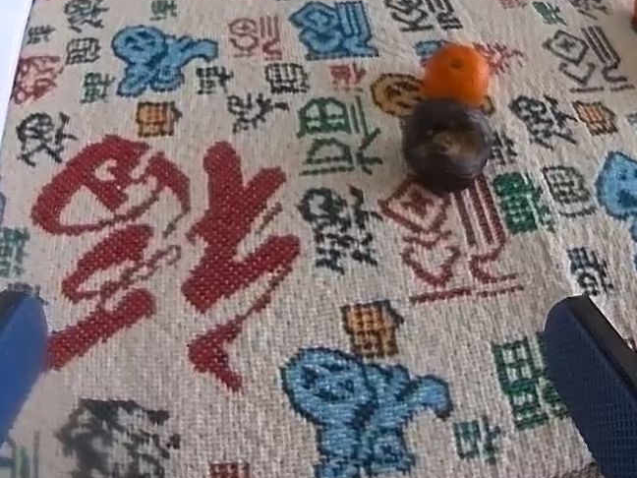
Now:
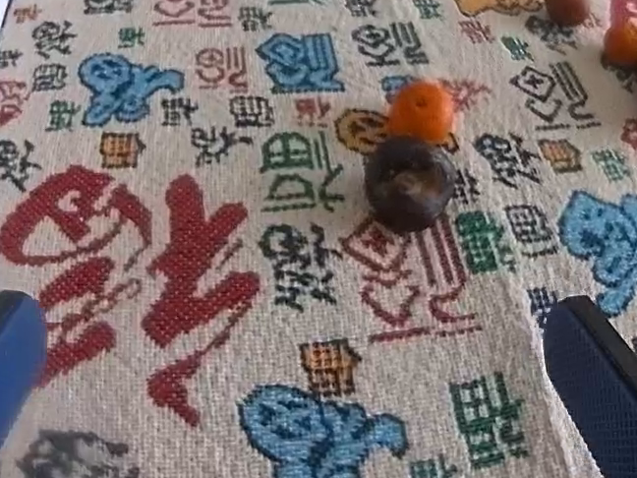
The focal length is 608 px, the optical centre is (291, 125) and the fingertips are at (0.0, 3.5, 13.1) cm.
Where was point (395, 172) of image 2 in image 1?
[433, 133]
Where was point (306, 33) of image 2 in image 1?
[338, 1]
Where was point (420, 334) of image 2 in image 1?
[461, 295]
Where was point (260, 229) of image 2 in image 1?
[298, 193]
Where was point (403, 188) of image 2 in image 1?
[441, 148]
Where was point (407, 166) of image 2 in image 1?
[444, 127]
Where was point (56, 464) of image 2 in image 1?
[96, 433]
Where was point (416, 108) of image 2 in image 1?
[452, 70]
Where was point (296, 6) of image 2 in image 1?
out of view
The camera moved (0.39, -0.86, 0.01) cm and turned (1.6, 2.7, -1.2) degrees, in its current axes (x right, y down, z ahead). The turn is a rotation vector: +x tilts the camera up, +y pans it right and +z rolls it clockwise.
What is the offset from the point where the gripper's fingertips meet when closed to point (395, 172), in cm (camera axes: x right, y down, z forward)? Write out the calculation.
In image 1: (433, 133)
Lens distortion: small
Without the rotation = (433, 133) rotated by (-1.6, -2.7, 1.2) degrees = (403, 152)
Shift in y = 152 - 172 = -20 px
Pixels from centre = 152 - 125 = 27 px
Depth = (focal length × move down - pixels from centre × move ahead) / shift = (608 × (-0.86) - 27 × 0.01) / (-20) = (-522.88 - 0.27) / (-20) = -523.15 / (-20) = 26.2 cm
Right of the camera = (x - centre x) × depth / focal length = (395 - 291) × 26.2 / 608 = 4.5 cm
Down from the camera = (y - centre y) × depth / focal length = (172 - 125) × 26.2 / 608 = 2.0 cm
From the fingertips = (right, down, depth) - fingertips = (4.5, 2.0, 26.2) - (0.0, 3.5, 13.1) = (4.5, -1.5, 13.1) cm
Between the fingers? no
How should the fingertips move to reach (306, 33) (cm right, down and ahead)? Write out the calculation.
In image 1: (338, 1)
Lens distortion: too large to triangulate
Depth by eye ≈ 35.8 cm
Right of the camera = (x - centre x) × depth / focal length = (306 - 291) × 35.8 / 608 = 0.9 cm
Down from the camera = (y - centre y) × depth / focal length = (33 - 125) × 35.8 / 608 = -5.4 cm
From the fingertips = (right, down, depth) - fingertips = (0.9, -5.4, 35.8) - (0.0, 3.5, 13.1) = (0.9, -8.9, 22.7) cm
Between the fingers? no
